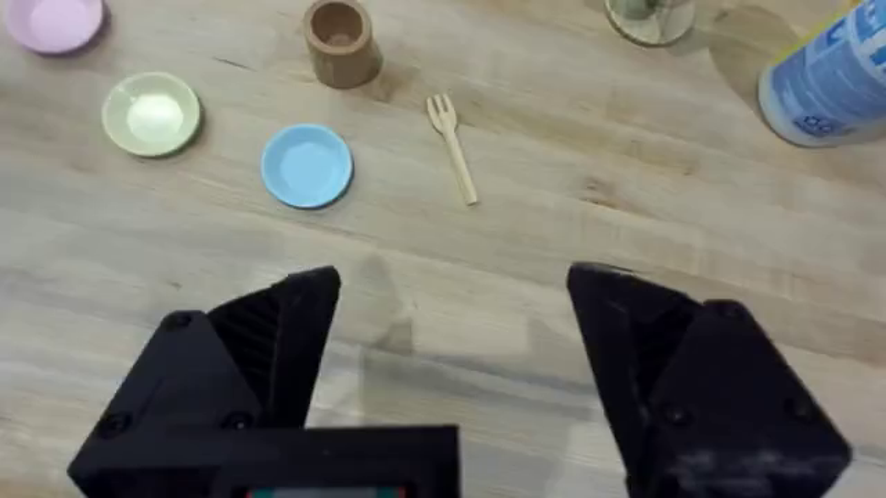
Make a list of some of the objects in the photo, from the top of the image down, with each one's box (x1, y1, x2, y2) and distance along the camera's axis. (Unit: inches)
wooden cup: [303, 0, 382, 89]; 16.9 in
light green plate: [102, 72, 202, 156]; 17.7 in
wooden fork: [426, 94, 479, 205]; 19.0 in
blue plate: [262, 124, 353, 209]; 18.0 in

